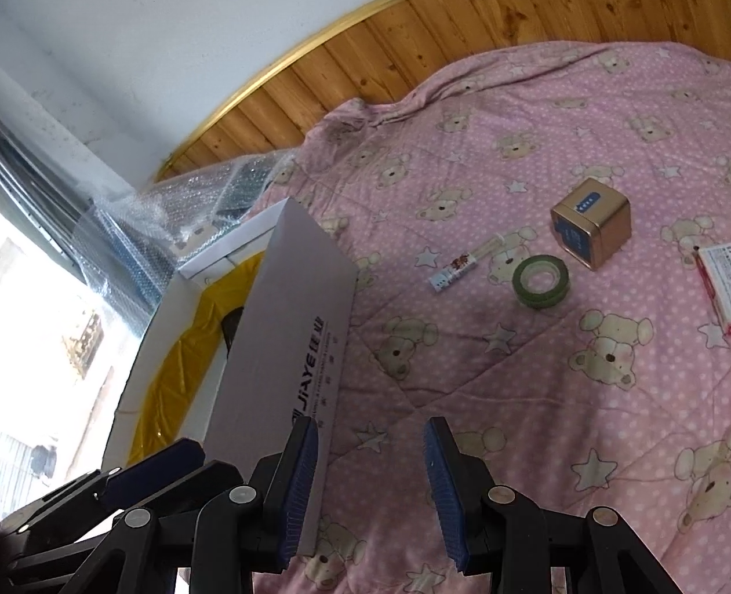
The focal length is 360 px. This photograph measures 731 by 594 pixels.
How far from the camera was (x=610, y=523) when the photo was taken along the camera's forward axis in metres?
0.056

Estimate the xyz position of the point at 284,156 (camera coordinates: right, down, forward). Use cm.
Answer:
(-17.3, -30.8, 72.2)

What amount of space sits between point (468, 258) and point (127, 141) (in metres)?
1.032

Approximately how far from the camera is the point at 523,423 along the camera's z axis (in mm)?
210

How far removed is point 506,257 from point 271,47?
621 mm

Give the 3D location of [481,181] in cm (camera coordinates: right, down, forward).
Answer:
(13.4, -13.7, 38.7)

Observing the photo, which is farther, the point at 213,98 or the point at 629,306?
the point at 213,98

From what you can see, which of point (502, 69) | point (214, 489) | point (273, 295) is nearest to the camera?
point (214, 489)

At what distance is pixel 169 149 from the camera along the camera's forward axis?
2.871ft

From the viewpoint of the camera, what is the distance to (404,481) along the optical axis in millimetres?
231

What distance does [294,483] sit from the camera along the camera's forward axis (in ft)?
0.264

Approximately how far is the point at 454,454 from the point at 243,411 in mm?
172

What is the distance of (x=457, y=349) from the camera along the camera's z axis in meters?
0.276

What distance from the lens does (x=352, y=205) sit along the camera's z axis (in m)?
0.500

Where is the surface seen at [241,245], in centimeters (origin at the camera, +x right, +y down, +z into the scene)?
(-14.2, -6.1, 39.3)

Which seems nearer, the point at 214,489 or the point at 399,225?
the point at 214,489

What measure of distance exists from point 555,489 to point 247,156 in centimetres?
85.4

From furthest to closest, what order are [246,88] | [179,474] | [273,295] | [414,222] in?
[246,88]
[414,222]
[273,295]
[179,474]

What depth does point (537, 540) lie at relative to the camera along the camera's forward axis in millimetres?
56

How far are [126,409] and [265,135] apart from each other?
2.227 ft

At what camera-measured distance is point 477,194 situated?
0.376 meters

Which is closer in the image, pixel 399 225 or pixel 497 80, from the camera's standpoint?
pixel 399 225

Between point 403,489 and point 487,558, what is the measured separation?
18.6cm
